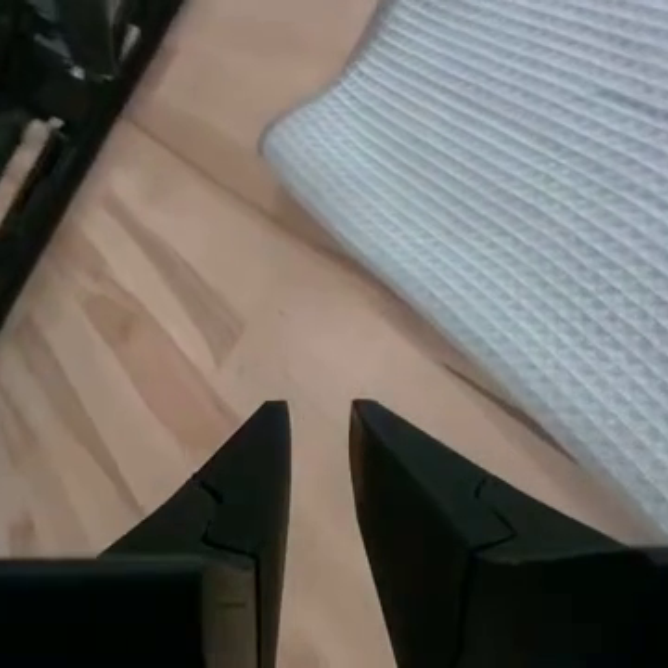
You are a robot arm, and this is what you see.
Along where the gripper points, the separation between its tips and the fabric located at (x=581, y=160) is 15.6 cm.
Measured sideways from the fingers, the position of the fabric is 11.4 cm right.
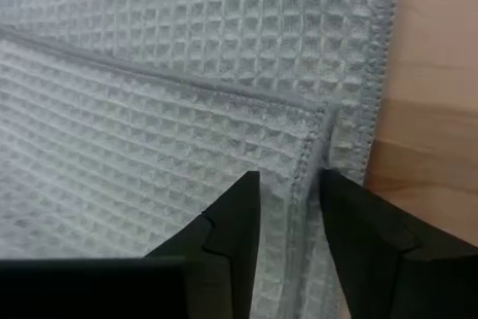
Along where the gripper points, the separation between its tips and the fabric located at (x=94, y=149) is 3.7 cm.
Measured sideways from the fingers, the position of the fabric located at (x=94, y=149) is 8.4 cm left.
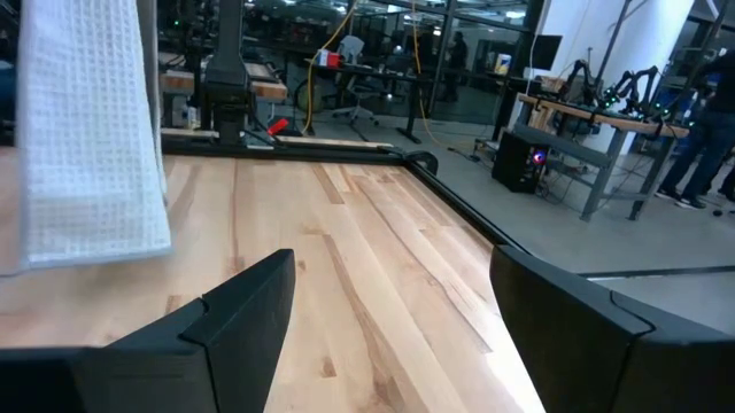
Along where the gripper points, the separation between its tips and the fabric located at (x=93, y=210) is 18.3 cm.
Measured sideways from the fingers, the position of the fabric located at (x=93, y=210) is 23.0 cm left.
